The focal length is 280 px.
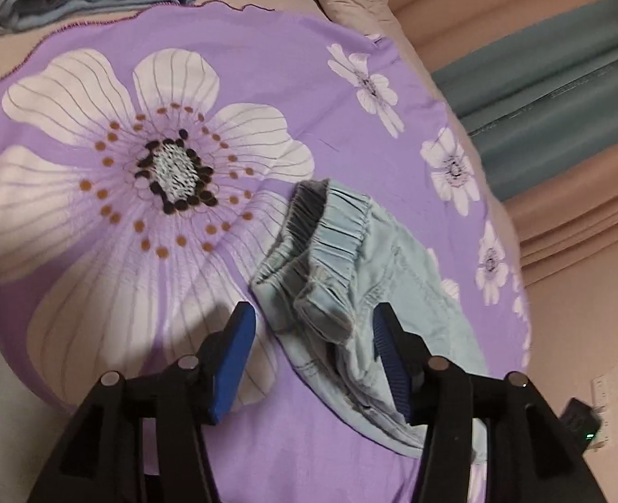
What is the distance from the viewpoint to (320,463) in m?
0.15

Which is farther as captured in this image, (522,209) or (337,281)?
(522,209)

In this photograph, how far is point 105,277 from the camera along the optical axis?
10.5 centimetres

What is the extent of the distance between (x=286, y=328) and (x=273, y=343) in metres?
0.01

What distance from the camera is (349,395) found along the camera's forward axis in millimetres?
179

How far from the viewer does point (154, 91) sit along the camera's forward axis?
14.7cm

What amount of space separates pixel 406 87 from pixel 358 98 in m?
0.27

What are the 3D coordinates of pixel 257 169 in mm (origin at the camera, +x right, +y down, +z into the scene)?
(-38, -61, 200)

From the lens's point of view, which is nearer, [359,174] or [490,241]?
[359,174]

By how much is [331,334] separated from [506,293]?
84.2 cm

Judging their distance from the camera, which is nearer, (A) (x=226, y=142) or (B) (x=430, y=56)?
(A) (x=226, y=142)

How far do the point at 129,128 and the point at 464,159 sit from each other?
78.3 centimetres

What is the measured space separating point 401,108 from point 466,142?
638mm

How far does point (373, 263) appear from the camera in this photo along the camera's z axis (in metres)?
0.18

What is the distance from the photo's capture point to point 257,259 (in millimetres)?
173

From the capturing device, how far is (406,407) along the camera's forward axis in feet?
0.23

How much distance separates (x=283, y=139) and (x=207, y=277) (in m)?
0.15

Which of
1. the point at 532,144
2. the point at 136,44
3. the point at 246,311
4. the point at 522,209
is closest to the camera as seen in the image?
the point at 246,311

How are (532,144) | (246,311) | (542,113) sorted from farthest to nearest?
(532,144) → (542,113) → (246,311)

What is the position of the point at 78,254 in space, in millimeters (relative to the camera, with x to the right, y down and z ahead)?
(-108, 3, 98)

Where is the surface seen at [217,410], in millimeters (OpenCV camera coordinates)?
(-27, 46, 69)

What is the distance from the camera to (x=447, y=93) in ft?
3.64

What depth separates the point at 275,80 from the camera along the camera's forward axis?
261 millimetres
